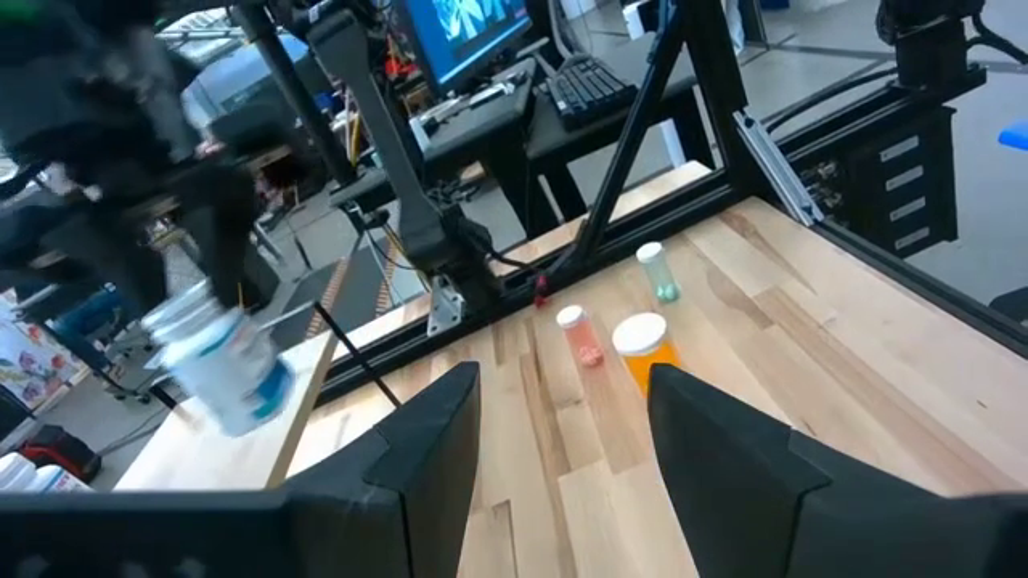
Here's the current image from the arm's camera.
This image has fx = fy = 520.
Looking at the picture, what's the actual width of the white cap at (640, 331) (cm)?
4.4
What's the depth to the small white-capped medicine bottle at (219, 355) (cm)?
27.6
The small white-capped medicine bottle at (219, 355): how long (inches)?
3.3
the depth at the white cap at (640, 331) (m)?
0.417
